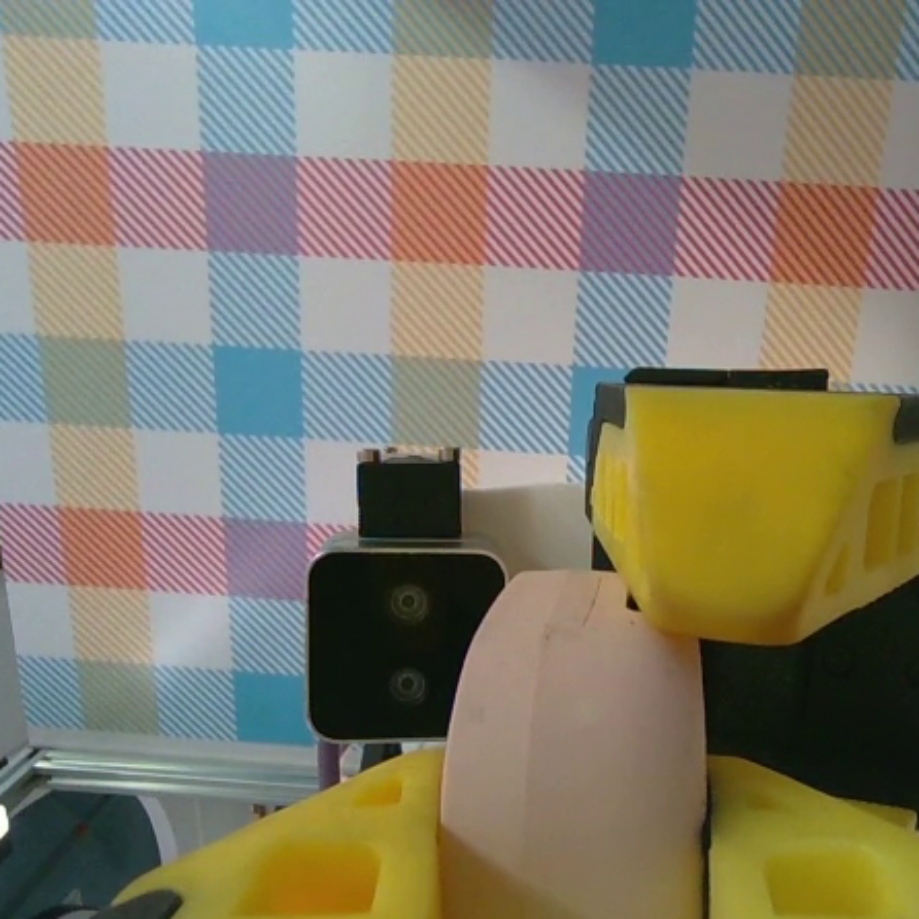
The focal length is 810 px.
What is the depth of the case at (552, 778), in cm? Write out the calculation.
Actual span ≈ 2.6 cm
Edges: (441, 778), (705, 778)
Apparent span = 705 - 441 = 264 px
Depth = focal length * actual span / apparent span = 810 * 2.6 / 264 = 8.0 cm
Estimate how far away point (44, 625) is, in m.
0.877
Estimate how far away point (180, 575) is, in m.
0.850
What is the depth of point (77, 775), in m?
0.907
